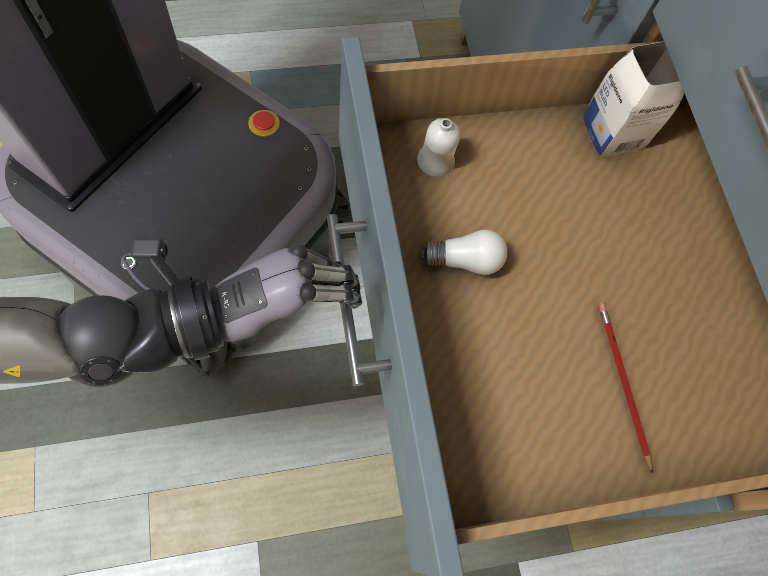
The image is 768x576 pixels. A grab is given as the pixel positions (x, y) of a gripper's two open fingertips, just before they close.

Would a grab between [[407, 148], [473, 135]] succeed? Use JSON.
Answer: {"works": true}

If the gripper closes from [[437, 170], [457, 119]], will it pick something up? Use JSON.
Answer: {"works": true}

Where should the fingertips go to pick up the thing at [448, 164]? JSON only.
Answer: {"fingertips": [[415, 135], [465, 149]]}

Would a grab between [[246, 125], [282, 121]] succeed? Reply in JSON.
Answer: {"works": true}

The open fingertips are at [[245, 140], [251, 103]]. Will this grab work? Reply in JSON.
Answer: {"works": false, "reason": "slips"}

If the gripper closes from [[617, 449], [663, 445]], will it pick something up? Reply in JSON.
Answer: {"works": false, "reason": "off_balance"}

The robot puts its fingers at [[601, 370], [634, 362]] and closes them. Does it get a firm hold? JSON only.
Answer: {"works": true}

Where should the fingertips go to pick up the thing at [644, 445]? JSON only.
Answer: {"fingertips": [[602, 391], [646, 385]]}

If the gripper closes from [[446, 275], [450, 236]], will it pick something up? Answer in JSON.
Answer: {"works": true}

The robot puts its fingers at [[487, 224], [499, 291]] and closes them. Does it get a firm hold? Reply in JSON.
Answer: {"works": true}

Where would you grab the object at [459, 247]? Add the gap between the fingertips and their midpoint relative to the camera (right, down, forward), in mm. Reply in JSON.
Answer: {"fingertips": [[461, 281], [463, 229]], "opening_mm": 59, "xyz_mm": [82, -34, 682]}

